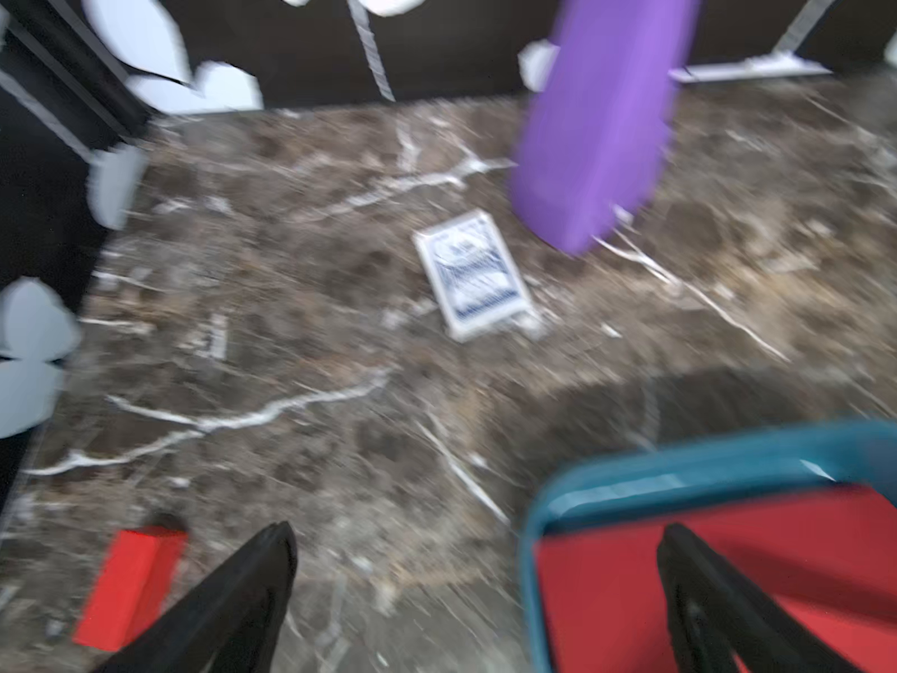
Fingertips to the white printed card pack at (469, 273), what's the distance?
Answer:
The gap is 23.3 centimetres.
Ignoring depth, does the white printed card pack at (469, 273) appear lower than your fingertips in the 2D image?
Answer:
No.
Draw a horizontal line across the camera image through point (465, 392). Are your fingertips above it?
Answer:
No.
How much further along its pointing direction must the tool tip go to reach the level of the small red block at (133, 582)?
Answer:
Around 7.9 centimetres forward.
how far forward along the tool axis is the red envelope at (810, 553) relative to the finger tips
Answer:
7.1 centimetres more.
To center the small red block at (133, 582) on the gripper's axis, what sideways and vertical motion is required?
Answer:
Move the gripper 20.7 centimetres left and 15.1 centimetres down.
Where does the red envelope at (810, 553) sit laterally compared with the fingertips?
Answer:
Just about 19.2 centimetres right.
